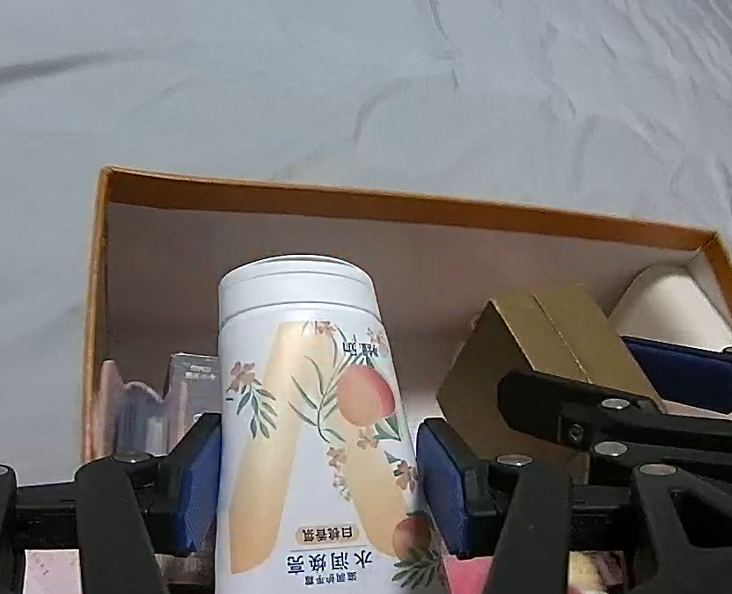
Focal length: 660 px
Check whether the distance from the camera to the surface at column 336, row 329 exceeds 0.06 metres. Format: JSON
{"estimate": true}
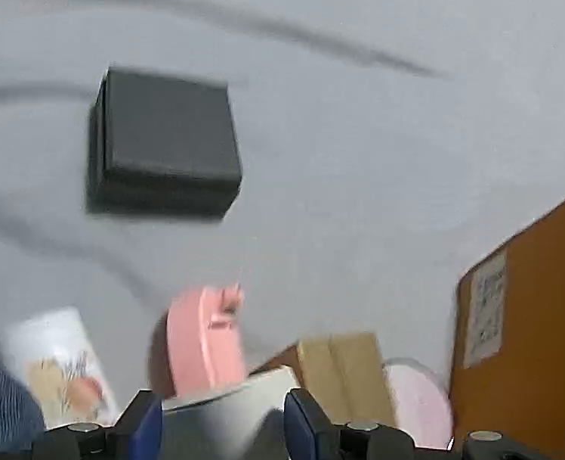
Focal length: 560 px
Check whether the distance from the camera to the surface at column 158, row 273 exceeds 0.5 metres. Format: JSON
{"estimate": false}
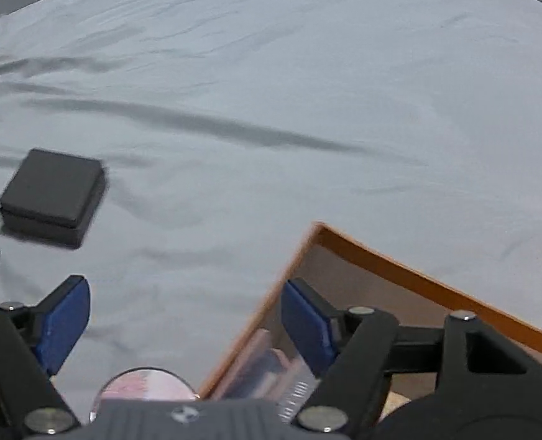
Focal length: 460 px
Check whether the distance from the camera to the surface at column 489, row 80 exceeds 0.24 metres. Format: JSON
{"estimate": true}
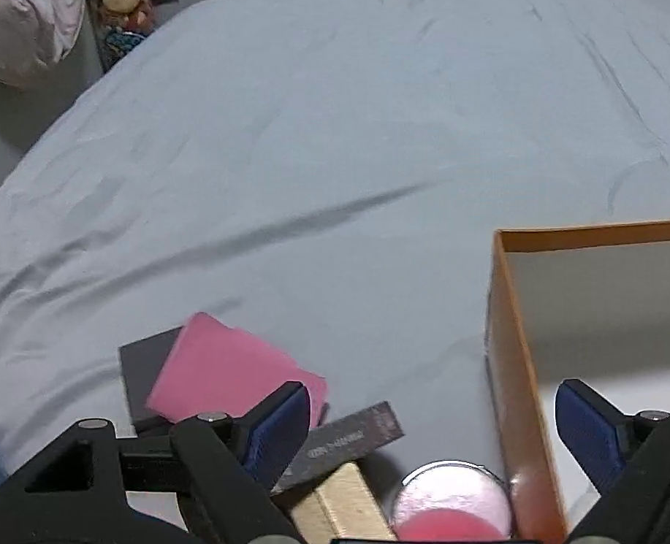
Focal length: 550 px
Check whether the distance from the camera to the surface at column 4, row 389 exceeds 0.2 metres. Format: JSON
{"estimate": true}
